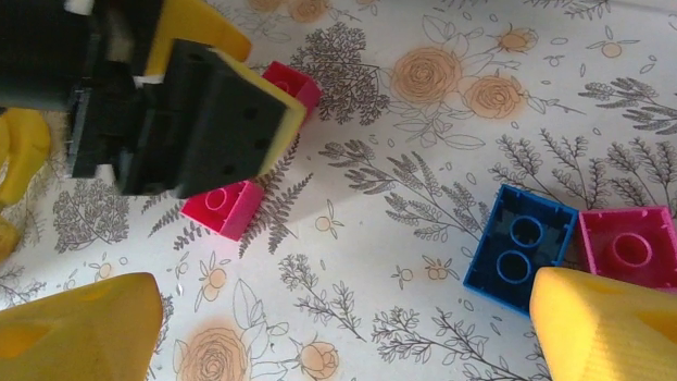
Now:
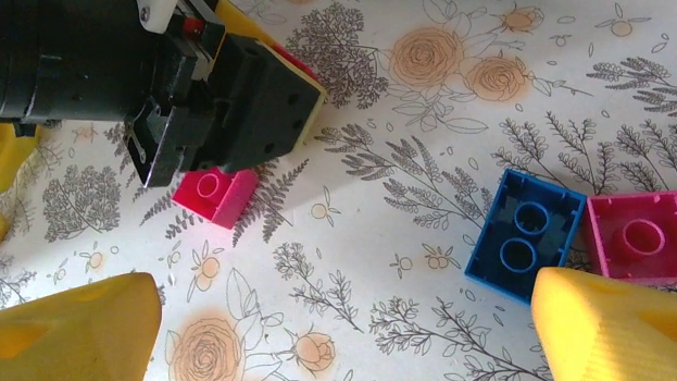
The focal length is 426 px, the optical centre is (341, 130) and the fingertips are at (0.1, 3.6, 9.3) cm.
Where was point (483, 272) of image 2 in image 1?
[480, 283]
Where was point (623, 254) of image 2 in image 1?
[613, 266]
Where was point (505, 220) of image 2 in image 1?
[501, 233]
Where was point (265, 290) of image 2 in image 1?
[271, 300]
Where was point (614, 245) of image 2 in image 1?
[605, 257]
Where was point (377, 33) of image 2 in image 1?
[379, 52]
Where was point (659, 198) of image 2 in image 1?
[646, 213]
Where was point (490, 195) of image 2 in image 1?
[487, 209]
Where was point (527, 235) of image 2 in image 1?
[523, 248]
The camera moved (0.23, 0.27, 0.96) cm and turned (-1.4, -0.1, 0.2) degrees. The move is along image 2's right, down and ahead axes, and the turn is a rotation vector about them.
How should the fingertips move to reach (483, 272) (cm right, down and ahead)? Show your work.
In image 1: (480, 283)
Lens distortion: small
Corrected for the turn = (480, 283) rotated by (1.4, 0.1, -0.2) degrees = (480, 271)
Parallax in x = 480 - 483 = -3 px, too small to triangulate
Depth ≈ 16.9 cm
Right of the camera = (x - centre x) × depth / focal length = (483 - 341) × 16.9 / 426 = 5.6 cm
Down from the camera = (y - centre y) × depth / focal length = (272 - 130) × 16.9 / 426 = 5.6 cm
Offset = (right, down, depth) - fingertips = (5.6, 5.6, 16.9) - (0.1, 3.6, 9.3) = (5.5, 2.0, 7.6) cm
Between the fingers? no
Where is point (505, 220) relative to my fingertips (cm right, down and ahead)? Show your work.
In image 1: (501, 233)
Lens distortion: small
Corrected for the turn = (501, 233) rotated by (1.4, 0.1, -0.2) degrees = (501, 222)
Parallax in x = 501 - 505 = -4 px, too small to triangulate
Depth ≈ 17.9 cm
Right of the camera = (x - centre x) × depth / focal length = (505 - 341) × 17.9 / 426 = 6.9 cm
Down from the camera = (y - centre y) × depth / focal length = (220 - 130) × 17.9 / 426 = 3.8 cm
Offset = (right, down, depth) - fingertips = (6.9, 3.8, 17.9) - (0.1, 3.6, 9.3) = (6.8, 0.2, 8.6) cm
Between the fingers? no
